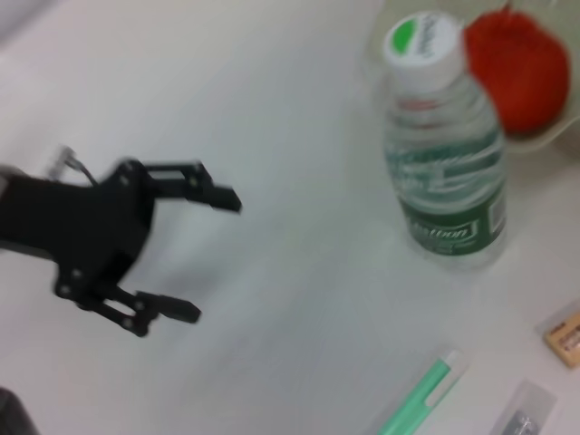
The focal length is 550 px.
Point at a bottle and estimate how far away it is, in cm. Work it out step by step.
Pixel: (444, 144)
Opposite edges: (386, 140), (503, 138)
Span in pixels = sqrt((503 - 386)^2 + (140 - 138)^2) = 117 px
True span: about 5.6 cm
Depth = focal length * true span / span in pixels = 550 * 5.6 / 117 = 26.3 cm
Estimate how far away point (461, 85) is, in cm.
23.9
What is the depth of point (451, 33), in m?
0.224
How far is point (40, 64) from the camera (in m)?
0.652
